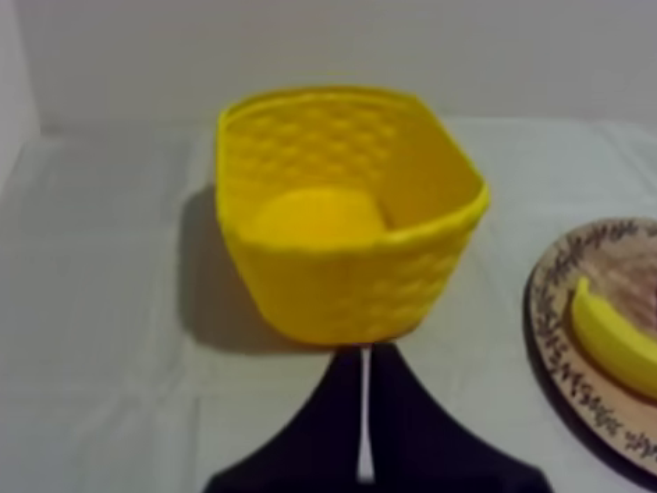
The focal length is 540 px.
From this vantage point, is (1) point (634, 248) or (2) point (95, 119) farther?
(2) point (95, 119)

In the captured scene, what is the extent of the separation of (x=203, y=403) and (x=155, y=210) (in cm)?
24.5

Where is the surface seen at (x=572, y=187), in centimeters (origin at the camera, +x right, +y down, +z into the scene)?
(28.6, -7.0, 58.5)

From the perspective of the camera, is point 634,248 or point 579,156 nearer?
point 634,248

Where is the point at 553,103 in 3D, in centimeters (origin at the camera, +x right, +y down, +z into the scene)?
(32.1, -20.6, 70.7)

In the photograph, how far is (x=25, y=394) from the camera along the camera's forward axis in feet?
1.186

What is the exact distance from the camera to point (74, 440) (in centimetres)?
33.5

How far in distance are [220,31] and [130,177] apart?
212 mm

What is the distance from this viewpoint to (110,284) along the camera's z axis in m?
0.456

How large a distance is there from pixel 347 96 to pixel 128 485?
39.1 centimetres

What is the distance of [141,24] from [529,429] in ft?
2.007

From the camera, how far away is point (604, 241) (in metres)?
0.493

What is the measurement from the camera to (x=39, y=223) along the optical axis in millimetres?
524

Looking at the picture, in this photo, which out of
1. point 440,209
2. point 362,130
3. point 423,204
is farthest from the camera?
point 362,130

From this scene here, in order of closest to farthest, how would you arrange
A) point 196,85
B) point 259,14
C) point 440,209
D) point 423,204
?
point 440,209, point 423,204, point 259,14, point 196,85

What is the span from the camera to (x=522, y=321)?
0.427 metres

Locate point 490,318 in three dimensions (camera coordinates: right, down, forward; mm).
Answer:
(134, 59, 430)

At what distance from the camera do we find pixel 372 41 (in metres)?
0.644

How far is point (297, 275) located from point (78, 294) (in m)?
0.233

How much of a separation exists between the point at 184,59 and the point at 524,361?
0.528 meters

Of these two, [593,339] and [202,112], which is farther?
[202,112]

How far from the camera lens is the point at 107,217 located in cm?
53.2

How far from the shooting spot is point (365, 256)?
0.329 m
